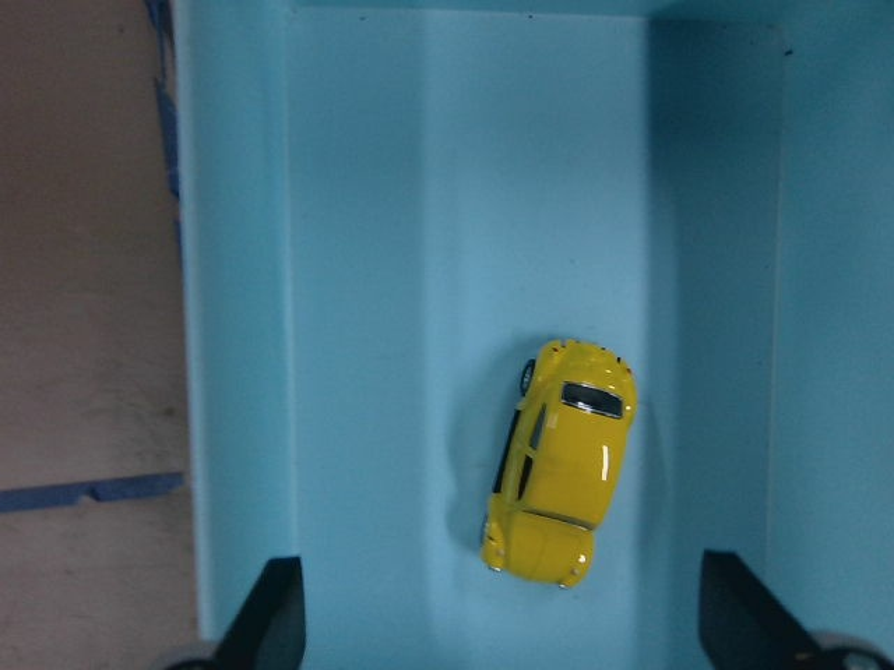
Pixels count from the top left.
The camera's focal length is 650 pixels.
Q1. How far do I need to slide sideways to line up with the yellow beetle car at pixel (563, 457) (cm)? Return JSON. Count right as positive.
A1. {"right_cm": 3.2}

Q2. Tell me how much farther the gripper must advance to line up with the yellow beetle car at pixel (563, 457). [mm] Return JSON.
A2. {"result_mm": 96}

